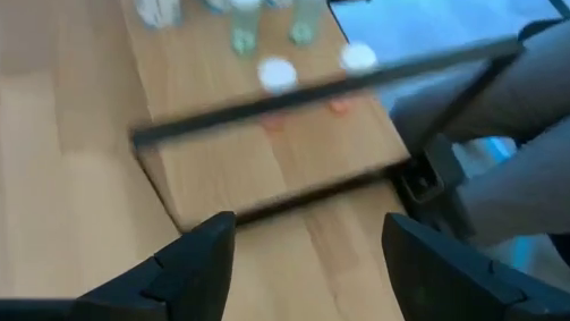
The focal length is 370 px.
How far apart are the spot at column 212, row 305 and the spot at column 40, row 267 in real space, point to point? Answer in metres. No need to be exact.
0.27 m.
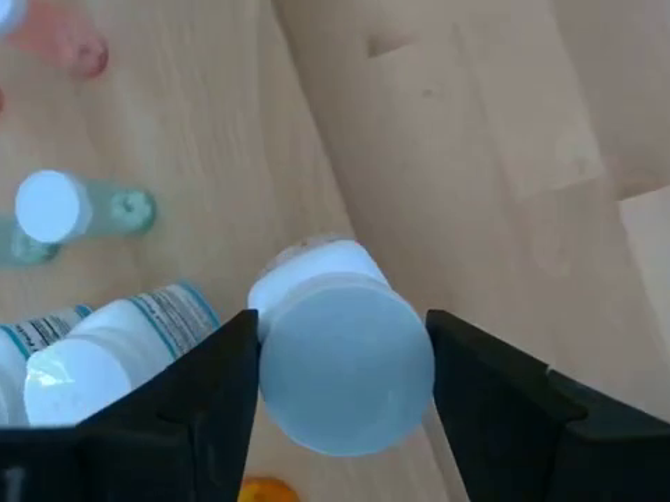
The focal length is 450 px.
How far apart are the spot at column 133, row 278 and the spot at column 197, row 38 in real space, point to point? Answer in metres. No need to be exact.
0.12 m.
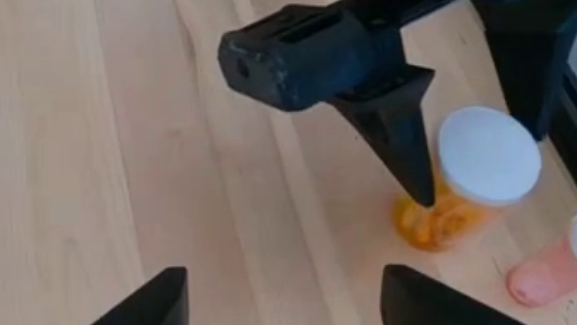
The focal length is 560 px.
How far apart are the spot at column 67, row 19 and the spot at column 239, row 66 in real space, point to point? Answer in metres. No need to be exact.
0.18 m.
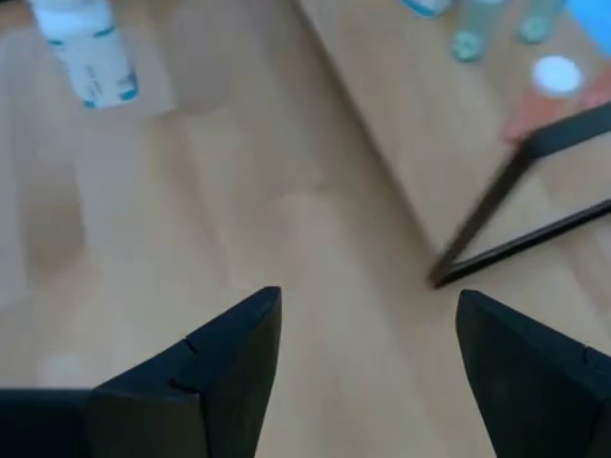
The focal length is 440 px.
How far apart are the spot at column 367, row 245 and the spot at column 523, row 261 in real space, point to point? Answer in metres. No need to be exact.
0.12 m.
